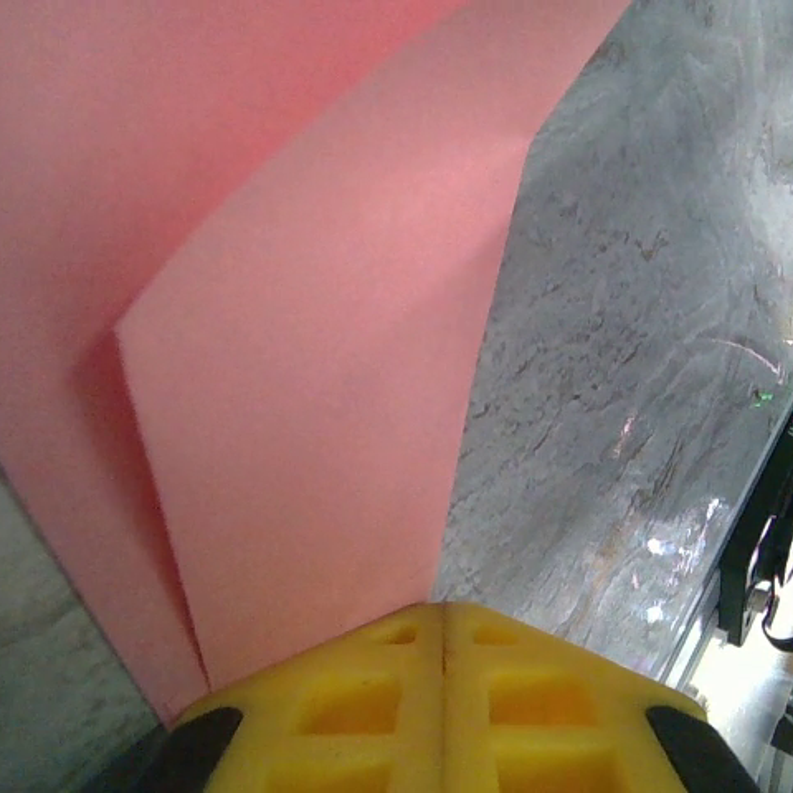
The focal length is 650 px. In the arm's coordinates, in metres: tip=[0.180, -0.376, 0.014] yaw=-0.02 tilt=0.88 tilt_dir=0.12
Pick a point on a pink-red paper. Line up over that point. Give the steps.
Pink-red paper: at (298, 314)
Where the gripper would land: (419, 630)
Error right in the image ≈ -0.019 m
Error up in the image ≈ 0.050 m
Image right, in the arm's axes = (cos(yaw), sin(yaw)) = (cos(-0.02), sin(-0.02)) = (1.000, -0.020)
Image up, in the arm's axes = (-sin(yaw), cos(yaw)) = (0.020, 1.000)
Move = error right × image right + error up × image up = -0.019 × (1.000, -0.020) + 0.050 × (0.020, 1.000) = (-0.018, 0.050) m
New position = tip + move = (0.180, -0.376) + (-0.018, 0.050) = (0.162, -0.326) m
Distance to move = √((-0.018)² + 0.050²) = 0.053 m
Already lined up (within 0.02 m)? 0.053 ≥ 0.02, so no
